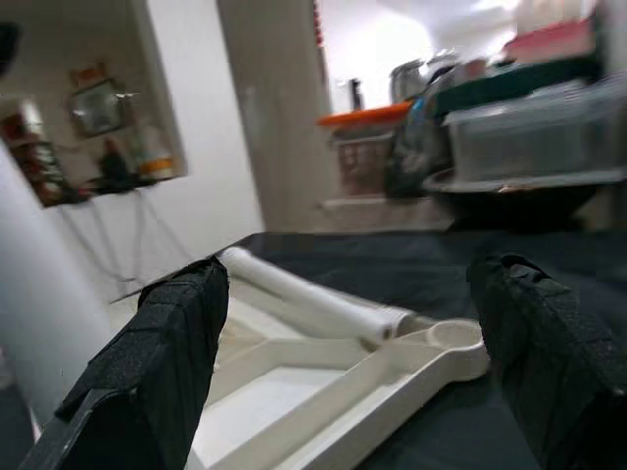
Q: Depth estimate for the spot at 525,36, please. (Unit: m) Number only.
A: 1.01
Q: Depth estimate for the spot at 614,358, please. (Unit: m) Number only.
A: 0.06
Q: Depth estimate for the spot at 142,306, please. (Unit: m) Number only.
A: 0.08
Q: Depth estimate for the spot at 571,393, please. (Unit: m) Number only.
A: 0.06
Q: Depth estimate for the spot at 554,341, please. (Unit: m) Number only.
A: 0.07
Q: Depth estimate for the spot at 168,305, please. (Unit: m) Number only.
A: 0.08
